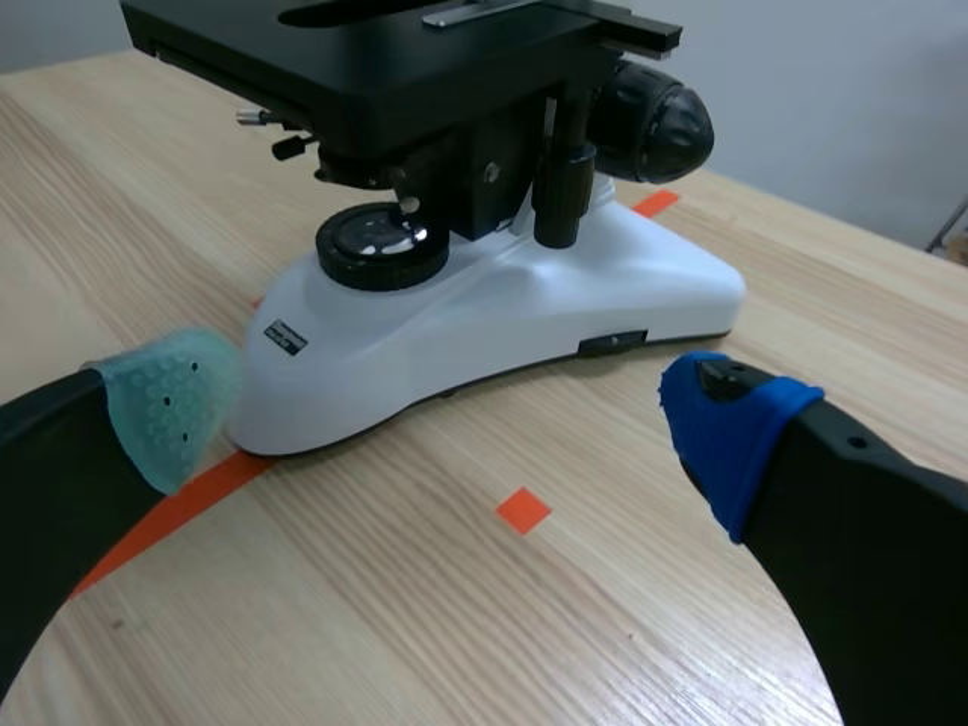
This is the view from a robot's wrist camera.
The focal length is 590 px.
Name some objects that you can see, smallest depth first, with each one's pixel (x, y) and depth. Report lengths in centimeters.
black and white microscope: [501, 132], 28.0 cm
orange tape: [524, 510], 28.1 cm
orange tape: [229, 475], 28.8 cm
orange tape: [658, 201], 50.4 cm

